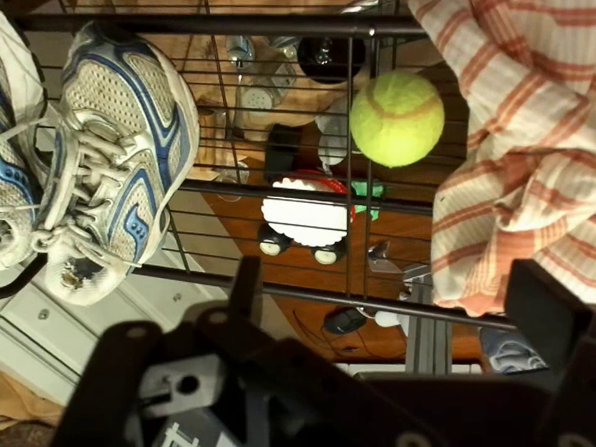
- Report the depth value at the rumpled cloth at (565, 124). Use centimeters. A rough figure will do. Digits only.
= 26
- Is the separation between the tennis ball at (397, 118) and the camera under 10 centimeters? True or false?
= false
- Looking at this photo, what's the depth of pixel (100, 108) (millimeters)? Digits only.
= 326
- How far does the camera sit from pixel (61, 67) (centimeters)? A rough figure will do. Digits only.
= 39
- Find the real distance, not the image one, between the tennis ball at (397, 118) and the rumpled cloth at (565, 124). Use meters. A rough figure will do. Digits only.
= 0.09
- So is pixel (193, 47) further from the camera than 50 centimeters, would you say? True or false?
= true
